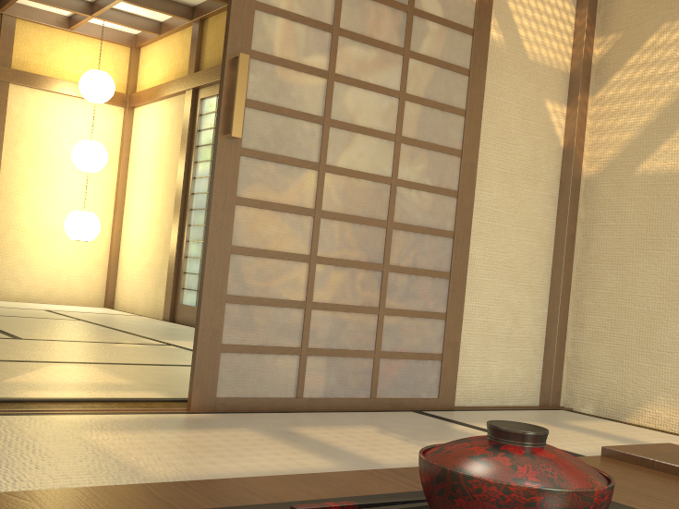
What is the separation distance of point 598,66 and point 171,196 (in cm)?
478

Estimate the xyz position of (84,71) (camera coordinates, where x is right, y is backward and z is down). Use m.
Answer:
(-2.74, -8.68, -1.97)

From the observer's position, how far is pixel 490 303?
156 inches

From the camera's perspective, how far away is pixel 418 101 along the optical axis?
3501 millimetres

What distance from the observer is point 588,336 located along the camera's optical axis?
13.6 ft

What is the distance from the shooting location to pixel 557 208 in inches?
167

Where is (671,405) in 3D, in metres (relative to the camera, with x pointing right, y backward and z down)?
(1.48, -3.76, 0.68)

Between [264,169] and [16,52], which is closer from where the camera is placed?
[264,169]

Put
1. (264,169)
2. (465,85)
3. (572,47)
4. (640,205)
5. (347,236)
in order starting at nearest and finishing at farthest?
1. (264,169)
2. (347,236)
3. (465,85)
4. (640,205)
5. (572,47)

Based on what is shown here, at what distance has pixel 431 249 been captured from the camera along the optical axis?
3580 mm

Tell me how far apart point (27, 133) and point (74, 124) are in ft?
1.71

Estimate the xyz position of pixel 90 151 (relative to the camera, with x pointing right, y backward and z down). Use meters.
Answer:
(-2.48, -8.04, -1.03)

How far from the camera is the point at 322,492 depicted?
61cm

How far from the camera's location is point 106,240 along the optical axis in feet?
29.2

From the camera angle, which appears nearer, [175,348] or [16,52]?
[175,348]

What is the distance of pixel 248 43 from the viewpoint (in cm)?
298

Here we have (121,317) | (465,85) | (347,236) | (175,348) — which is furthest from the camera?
(121,317)

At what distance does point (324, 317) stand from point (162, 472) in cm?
136

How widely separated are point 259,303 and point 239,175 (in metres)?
0.48

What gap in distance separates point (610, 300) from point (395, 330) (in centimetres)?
123

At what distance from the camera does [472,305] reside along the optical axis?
389cm

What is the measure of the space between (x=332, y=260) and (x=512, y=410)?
4.01ft

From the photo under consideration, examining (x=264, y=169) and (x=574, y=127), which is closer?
(x=264, y=169)
